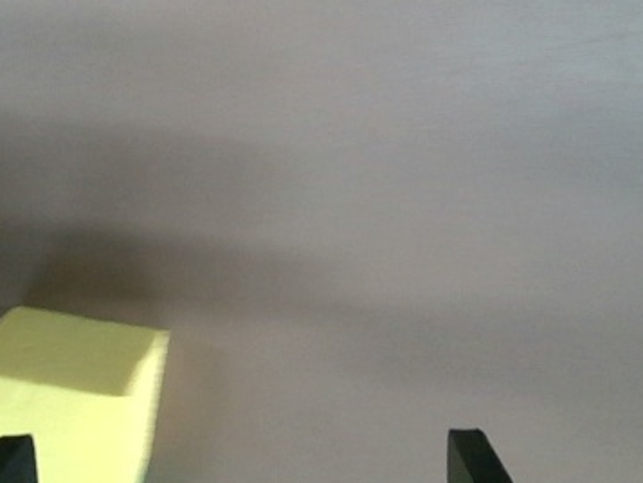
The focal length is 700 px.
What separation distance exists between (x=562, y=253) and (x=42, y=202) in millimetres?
209

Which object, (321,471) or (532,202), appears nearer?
(532,202)

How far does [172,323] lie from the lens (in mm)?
287

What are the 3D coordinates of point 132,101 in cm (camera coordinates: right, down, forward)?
(-7.3, -5.4, 26.2)

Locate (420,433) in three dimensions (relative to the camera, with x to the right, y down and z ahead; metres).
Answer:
(0.042, 0.081, 0.305)

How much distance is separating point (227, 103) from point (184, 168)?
0.031 metres

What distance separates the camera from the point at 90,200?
27.2 centimetres

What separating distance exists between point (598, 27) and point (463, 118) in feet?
0.199

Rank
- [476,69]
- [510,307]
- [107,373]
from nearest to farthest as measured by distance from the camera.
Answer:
[107,373] → [476,69] → [510,307]

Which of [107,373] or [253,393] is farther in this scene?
[253,393]

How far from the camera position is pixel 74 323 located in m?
0.277

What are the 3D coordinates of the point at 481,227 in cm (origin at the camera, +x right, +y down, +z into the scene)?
(6.4, -0.6, 28.2)

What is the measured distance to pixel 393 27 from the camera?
260 millimetres

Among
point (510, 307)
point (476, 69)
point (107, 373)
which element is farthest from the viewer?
point (510, 307)

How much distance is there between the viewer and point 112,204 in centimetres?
27.2

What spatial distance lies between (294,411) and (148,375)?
0.220 ft

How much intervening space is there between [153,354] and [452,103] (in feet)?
0.496

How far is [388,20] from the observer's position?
25.9 centimetres

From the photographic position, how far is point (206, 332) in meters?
0.289

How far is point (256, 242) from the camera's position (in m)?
0.279

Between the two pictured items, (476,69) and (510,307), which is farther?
(510,307)

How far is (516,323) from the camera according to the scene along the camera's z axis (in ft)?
0.964

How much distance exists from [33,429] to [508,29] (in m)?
0.221
